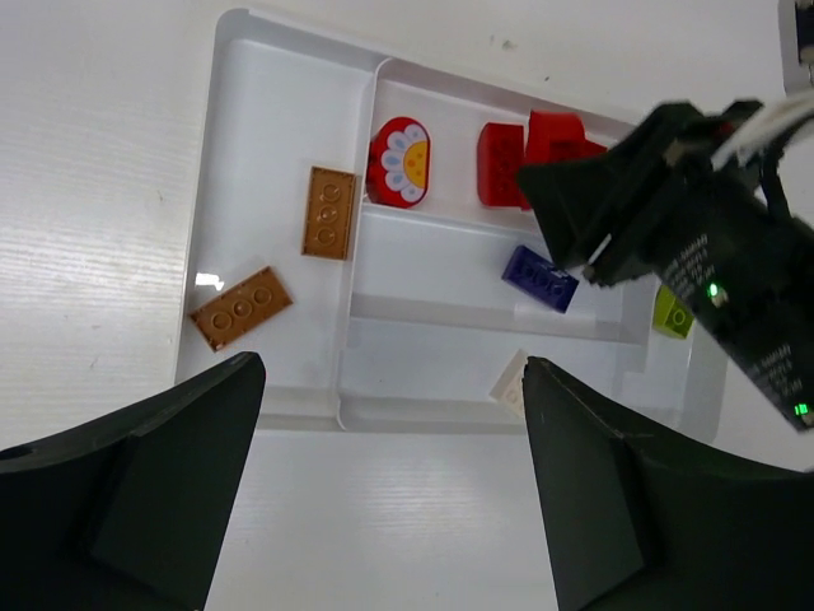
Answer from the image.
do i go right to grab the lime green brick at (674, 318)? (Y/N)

Y

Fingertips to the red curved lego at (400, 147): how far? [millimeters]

Approx. 239 millimeters

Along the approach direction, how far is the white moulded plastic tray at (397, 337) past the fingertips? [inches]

Approx. 5.9 inches

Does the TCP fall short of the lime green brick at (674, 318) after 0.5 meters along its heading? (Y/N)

N

